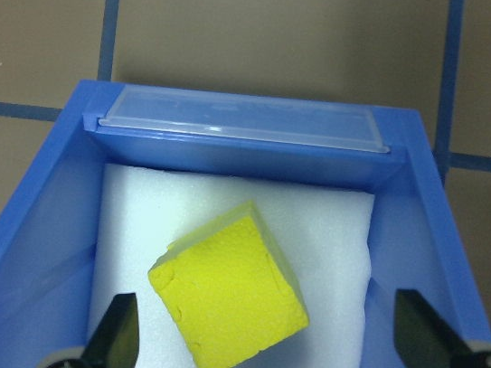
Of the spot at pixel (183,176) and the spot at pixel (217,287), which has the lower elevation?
The spot at pixel (183,176).
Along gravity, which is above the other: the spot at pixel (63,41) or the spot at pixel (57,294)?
The spot at pixel (57,294).
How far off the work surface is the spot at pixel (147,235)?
1.3 in.
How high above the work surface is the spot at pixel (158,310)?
1.3 in.
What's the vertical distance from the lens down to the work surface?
11.5 in.
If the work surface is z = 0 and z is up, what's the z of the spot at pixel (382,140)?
2.6 in.
